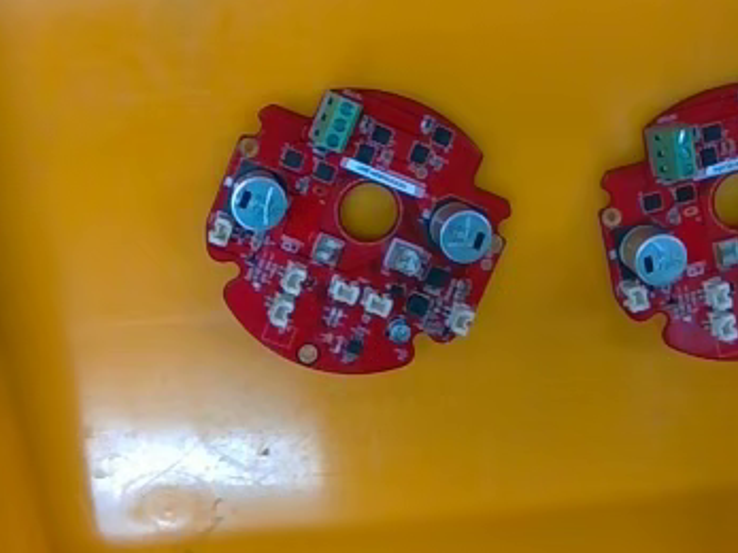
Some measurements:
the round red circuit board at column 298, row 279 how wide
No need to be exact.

90 mm

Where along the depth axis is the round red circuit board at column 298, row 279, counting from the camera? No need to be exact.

264 mm

